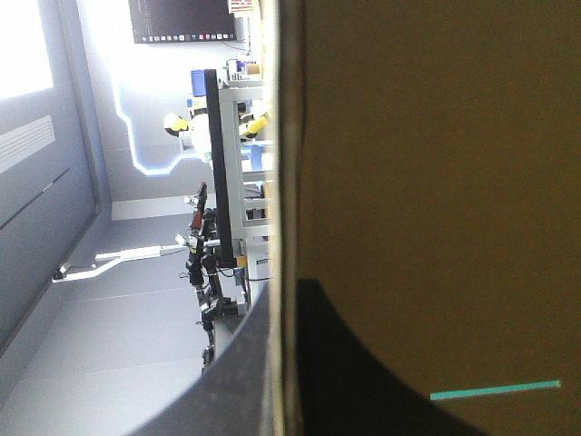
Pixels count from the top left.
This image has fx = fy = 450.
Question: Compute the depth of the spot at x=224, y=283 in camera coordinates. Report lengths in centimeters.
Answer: Maybe 237.2 cm.

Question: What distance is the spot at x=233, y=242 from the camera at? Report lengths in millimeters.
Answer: 1943 mm, roughly.

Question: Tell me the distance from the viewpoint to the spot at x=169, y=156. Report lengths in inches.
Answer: It's about 227.7 in away.

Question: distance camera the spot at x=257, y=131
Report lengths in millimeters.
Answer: 3322 mm from the camera.

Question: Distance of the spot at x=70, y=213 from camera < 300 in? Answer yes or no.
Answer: Yes

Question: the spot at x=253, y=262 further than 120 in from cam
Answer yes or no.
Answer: No

